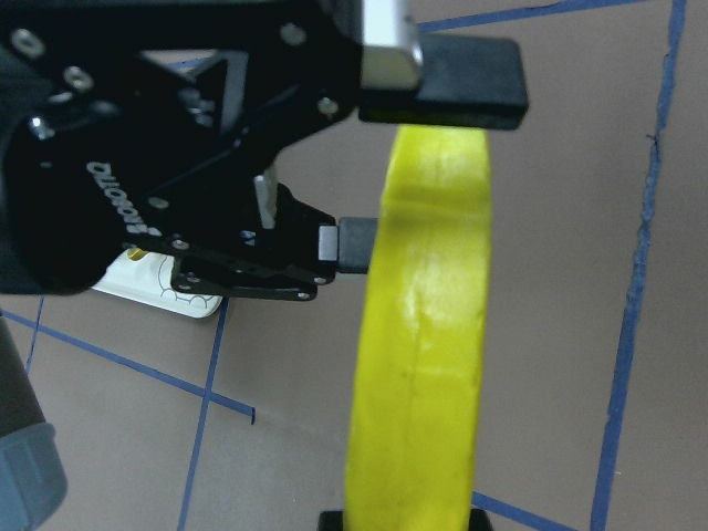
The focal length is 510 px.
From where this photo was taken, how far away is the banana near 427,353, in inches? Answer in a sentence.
In this image, the depth of the banana near 427,353 is roughly 4.9 inches.
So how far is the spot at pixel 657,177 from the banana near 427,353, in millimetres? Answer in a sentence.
Taking depth into account, the spot at pixel 657,177 and the banana near 427,353 are 313 millimetres apart.
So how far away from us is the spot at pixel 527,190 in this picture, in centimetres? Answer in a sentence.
In camera coordinates, the spot at pixel 527,190 has a depth of 40.5 centimetres.
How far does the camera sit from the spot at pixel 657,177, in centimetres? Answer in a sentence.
In this image, the depth of the spot at pixel 657,177 is roughly 35.6 centimetres.
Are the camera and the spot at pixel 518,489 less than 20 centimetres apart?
No.
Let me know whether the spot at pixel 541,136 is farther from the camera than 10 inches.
Yes.
